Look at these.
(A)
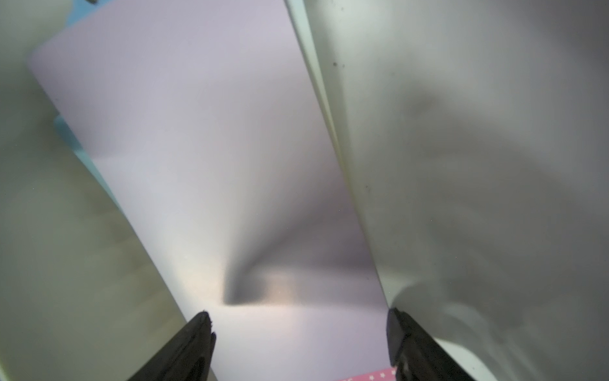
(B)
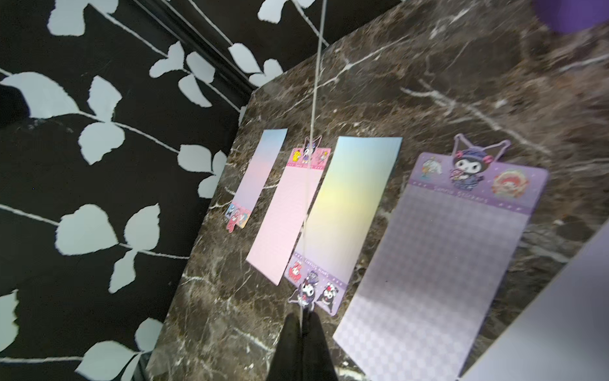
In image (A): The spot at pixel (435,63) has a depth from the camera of 7.8 cm.
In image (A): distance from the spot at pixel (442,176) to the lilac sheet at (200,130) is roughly 9.5 cm
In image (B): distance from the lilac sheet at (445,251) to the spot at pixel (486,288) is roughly 3.6 cm
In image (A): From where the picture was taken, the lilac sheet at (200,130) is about 8.4 cm away.
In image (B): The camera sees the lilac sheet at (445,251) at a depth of 19.3 cm.
